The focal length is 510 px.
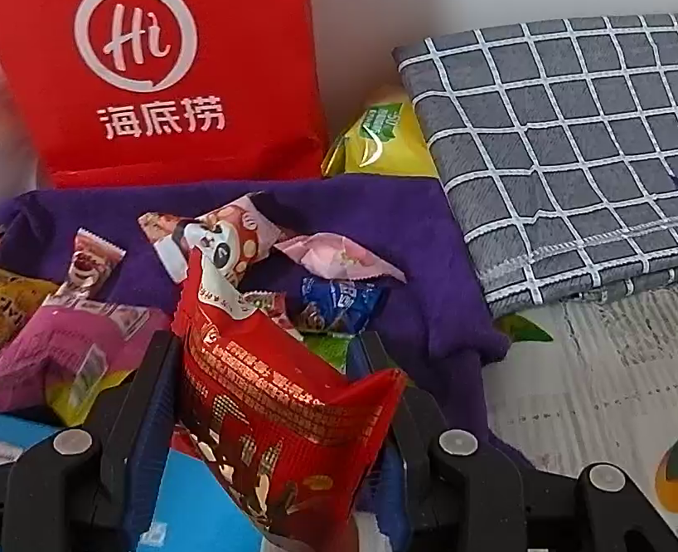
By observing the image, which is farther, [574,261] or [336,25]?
[336,25]

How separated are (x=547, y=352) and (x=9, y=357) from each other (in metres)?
0.310

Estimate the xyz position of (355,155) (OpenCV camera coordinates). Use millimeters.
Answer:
(13, -88, 370)

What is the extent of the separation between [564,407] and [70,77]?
38.1 centimetres

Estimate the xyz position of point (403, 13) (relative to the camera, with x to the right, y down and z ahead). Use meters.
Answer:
(0.060, -0.216, 0.386)

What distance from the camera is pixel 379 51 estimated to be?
0.410 meters

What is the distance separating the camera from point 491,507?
65 mm

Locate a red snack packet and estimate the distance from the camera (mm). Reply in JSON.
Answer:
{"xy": [281, 398], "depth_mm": 85}

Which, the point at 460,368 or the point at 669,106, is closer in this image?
the point at 460,368

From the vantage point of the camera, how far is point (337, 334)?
0.272 m

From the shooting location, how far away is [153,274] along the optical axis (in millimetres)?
347

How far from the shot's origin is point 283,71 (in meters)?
0.313

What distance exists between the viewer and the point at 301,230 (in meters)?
0.362

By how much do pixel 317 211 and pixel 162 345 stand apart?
267mm

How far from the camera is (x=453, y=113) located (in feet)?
1.157

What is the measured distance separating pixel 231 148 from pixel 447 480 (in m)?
0.318

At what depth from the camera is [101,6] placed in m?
0.263
